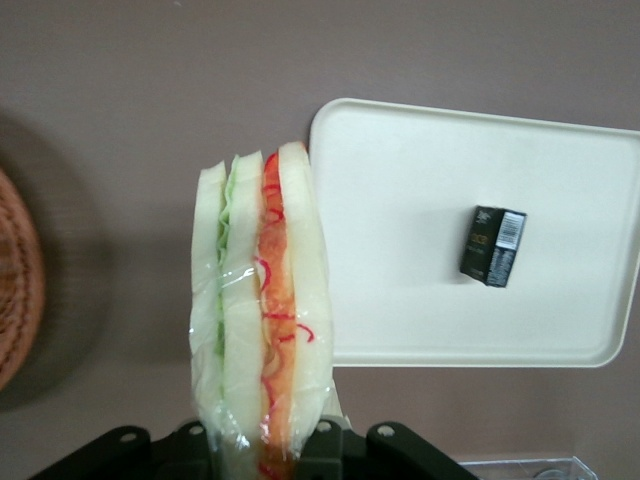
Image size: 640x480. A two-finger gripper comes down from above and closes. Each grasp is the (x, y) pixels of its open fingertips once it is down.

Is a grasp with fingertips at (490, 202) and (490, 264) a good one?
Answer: No

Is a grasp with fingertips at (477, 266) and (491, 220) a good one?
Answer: No

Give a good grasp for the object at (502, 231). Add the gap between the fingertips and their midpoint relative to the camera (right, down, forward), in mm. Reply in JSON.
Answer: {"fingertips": [[456, 229], [518, 257]], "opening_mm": 76, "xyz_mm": [167, -2, 392]}

